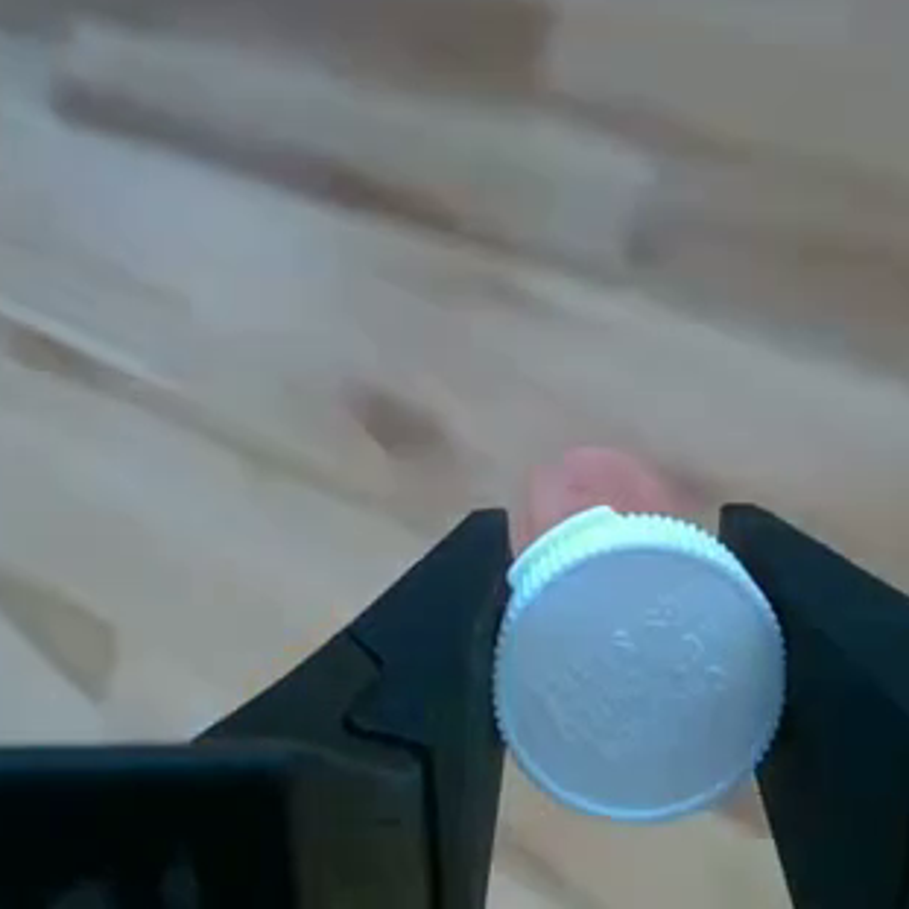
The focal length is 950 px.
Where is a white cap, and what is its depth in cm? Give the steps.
Position in the image: (638, 673)
Endpoints: (638, 515), (638, 819)
Apparent size = 819 − 515 = 304 px
Physical size ≈ 2.6 cm
Distance from the camera = focal length × physical size ÷ apparent size = 950 × 2.6 ÷ 304 = 8.1 cm
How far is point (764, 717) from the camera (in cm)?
8.4
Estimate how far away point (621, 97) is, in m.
0.298
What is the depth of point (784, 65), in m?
0.279
